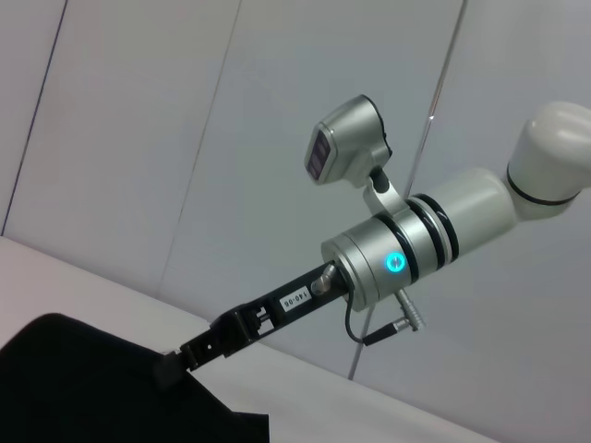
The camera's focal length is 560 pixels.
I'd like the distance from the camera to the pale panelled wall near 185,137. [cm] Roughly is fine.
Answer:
101
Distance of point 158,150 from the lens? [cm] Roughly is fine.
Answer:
103
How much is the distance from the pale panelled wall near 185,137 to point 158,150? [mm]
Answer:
59
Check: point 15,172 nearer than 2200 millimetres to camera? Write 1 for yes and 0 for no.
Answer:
1
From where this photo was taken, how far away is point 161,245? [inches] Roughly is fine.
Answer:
40
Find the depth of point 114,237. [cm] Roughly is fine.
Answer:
105
